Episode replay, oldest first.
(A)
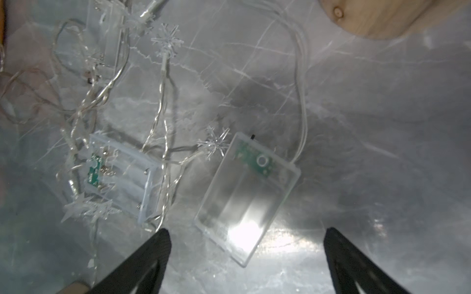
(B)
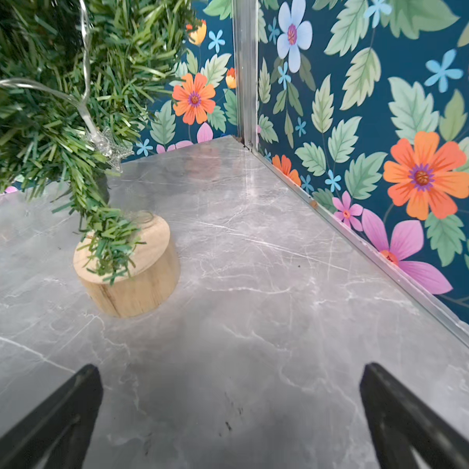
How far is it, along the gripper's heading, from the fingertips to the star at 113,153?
97 mm.

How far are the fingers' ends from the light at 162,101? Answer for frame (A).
129 mm.

